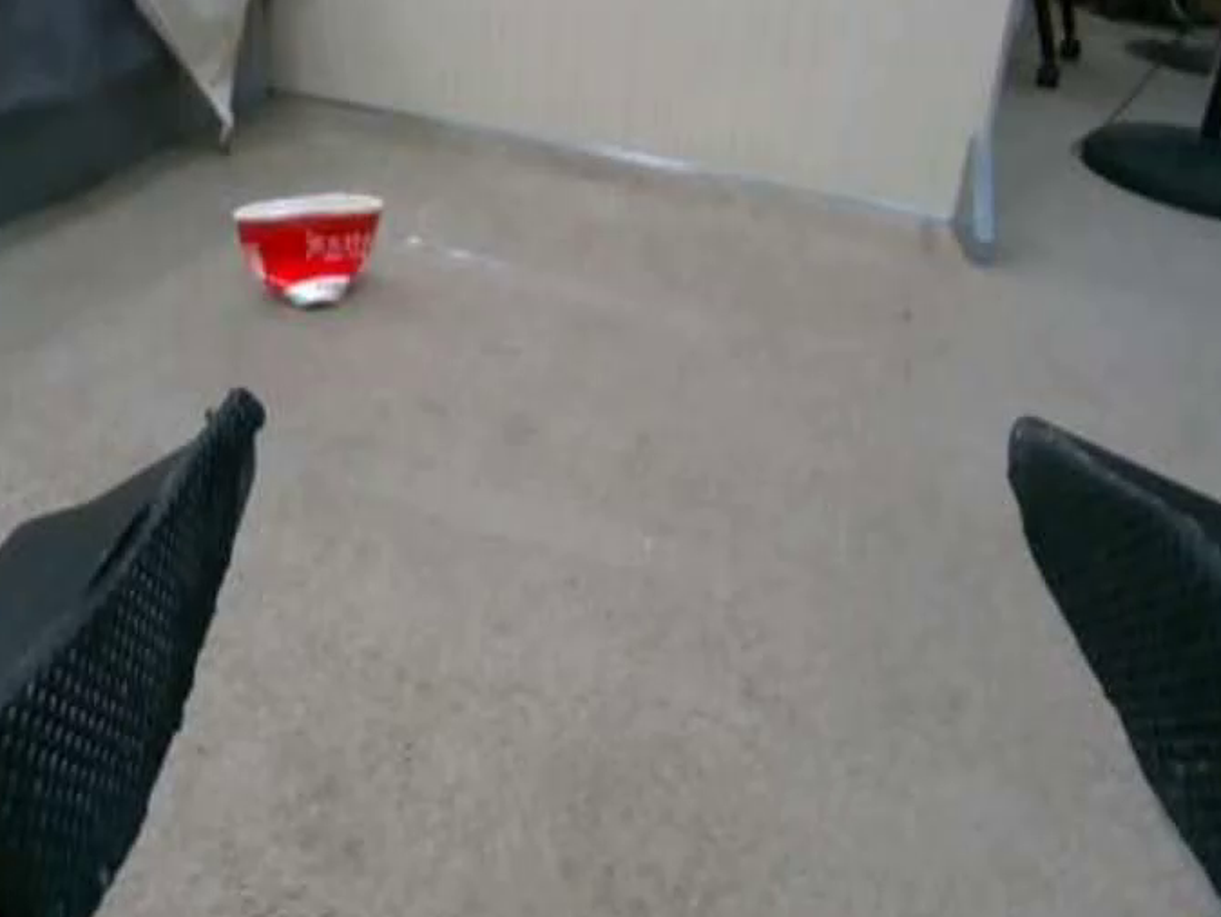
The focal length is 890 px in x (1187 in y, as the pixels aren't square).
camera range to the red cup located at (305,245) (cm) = 95.2
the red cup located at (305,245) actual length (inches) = 5.3
